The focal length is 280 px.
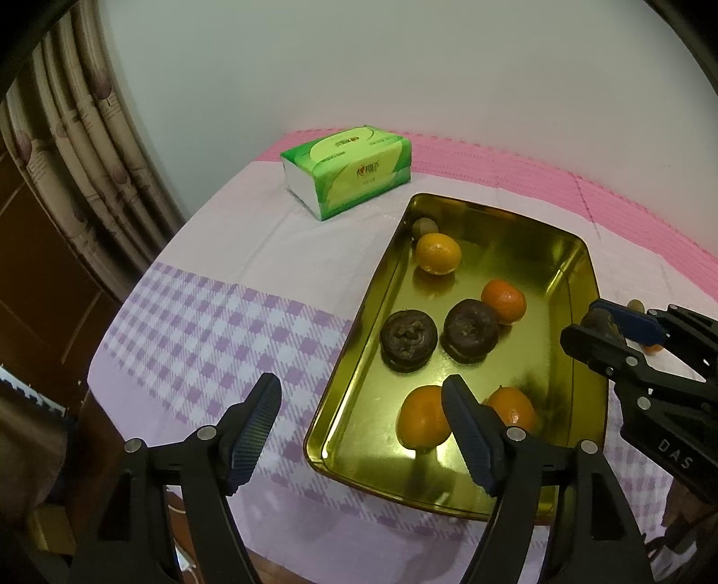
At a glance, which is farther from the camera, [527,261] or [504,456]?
[527,261]

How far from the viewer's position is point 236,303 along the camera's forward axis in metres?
0.24

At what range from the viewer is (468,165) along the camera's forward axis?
0.35 m

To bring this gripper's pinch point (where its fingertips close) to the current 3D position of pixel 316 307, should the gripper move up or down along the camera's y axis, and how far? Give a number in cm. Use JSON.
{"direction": "up", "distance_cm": 3.1}

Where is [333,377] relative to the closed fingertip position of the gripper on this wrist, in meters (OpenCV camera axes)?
(-0.014, 0.005, 0.017)

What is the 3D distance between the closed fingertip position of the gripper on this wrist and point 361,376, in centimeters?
6.5

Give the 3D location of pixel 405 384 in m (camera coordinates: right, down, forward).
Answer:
(0.032, 0.057, 0.188)

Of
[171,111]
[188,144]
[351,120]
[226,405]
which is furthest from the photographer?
[188,144]

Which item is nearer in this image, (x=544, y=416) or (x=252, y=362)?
(x=544, y=416)

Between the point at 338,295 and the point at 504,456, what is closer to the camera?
the point at 504,456

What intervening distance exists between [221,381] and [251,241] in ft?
0.53

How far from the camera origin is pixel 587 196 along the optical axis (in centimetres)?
30.6

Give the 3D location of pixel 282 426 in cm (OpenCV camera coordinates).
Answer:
(-5.5, 8.7, 17.7)

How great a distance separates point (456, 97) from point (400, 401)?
460 mm

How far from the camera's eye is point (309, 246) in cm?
27.6

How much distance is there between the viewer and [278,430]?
0.575 ft

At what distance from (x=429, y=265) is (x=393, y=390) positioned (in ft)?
0.34

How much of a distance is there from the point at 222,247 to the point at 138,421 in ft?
0.70

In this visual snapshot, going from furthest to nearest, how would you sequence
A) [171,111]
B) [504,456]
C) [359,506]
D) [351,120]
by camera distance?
[171,111] > [351,120] > [359,506] > [504,456]

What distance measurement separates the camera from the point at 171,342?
8.86 inches

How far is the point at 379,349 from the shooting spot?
205 millimetres

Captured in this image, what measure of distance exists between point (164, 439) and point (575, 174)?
2.226 feet

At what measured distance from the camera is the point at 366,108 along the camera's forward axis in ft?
1.38

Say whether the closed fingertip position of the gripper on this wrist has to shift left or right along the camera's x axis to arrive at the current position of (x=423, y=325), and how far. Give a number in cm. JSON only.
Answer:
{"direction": "right", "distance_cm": 4.4}

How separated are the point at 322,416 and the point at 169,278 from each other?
0.868ft

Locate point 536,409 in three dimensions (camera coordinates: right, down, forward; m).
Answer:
(0.131, 0.078, 0.164)

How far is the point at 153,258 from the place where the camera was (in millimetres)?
859
